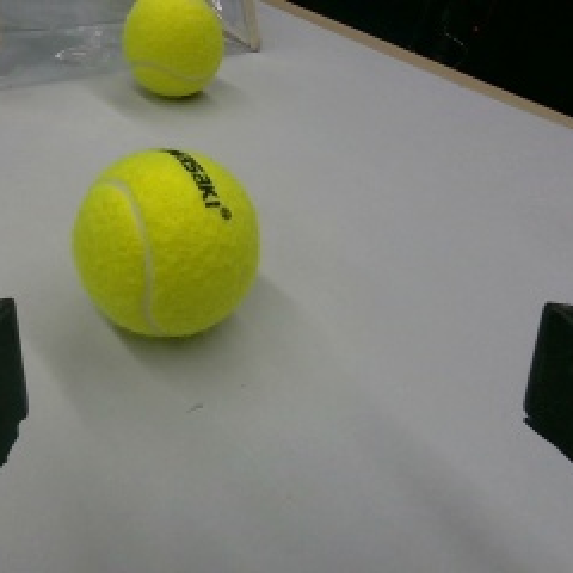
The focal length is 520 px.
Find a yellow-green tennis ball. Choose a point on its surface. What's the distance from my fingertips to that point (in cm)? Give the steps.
Where the fingertips would meet: pixel (271, 316), depth ≈ 11.2 cm
Yellow-green tennis ball: pixel (173, 37), depth ≈ 31.3 cm
Ahead = object depth − fingertip depth = 31.3 − 11.2 = 20.1 cm
Right of the fingertips ≈ -4.4 cm
Down from the fingertips ≈ -15.7 cm
Straight-line distance = √(ahead² + right² + down²) = √(20.1² + (-4.4)² + (-15.7)²) = 25.9 cm
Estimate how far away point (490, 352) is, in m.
0.212
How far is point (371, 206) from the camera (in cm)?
28.3
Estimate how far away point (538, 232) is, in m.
0.282
